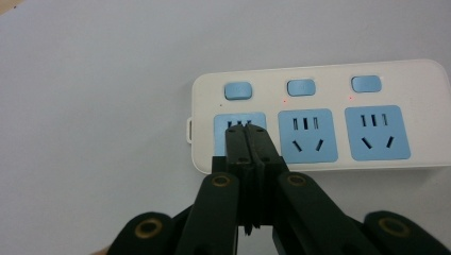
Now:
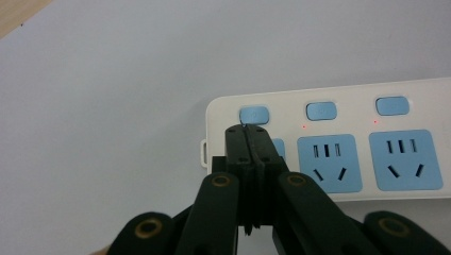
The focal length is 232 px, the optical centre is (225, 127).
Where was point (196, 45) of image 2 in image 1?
[186, 30]
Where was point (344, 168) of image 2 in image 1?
[321, 140]
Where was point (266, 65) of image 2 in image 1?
[252, 50]
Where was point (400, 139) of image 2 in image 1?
[373, 114]
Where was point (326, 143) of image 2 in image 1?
[304, 117]
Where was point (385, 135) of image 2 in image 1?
[359, 110]
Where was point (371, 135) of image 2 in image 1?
[347, 110]
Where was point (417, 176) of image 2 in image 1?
[388, 147]
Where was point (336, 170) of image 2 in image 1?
[314, 141]
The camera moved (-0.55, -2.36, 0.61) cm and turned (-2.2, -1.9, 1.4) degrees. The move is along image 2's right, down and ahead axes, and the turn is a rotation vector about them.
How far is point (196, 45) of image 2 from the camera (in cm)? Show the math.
Match in image 1: (186, 30)
Lens distortion: small
Corrected for the turn = (186, 30) rotated by (2.2, 1.9, -1.4) degrees = (191, 21)
Disparity in y = 21 - 45 = -24 px
Pixels from centre = 21 - 127 = -106 px
Depth = (focal length * move down - pixels from centre * move ahead) / disparity = (232 * (-2.36) - (-106) * 0.61) / (-24) = (-547.52 - (-64.66)) / (-24) = -482.86 / (-24) = 20.1 cm
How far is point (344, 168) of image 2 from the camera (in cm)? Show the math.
Match in image 1: (321, 140)
Lens distortion: small
Corrected for the turn = (321, 140) rotated by (2.2, 1.9, -1.4) degrees = (330, 129)
Disparity in y = 129 - 168 = -39 px
Pixels from centre = 129 - 127 = 2 px
Depth = (focal length * move down - pixels from centre * move ahead) / disparity = (232 * (-2.36) - 2 * 0.61) / (-39) = (-547.52 - 1.22) / (-39) = -548.74 / (-39) = 14.1 cm
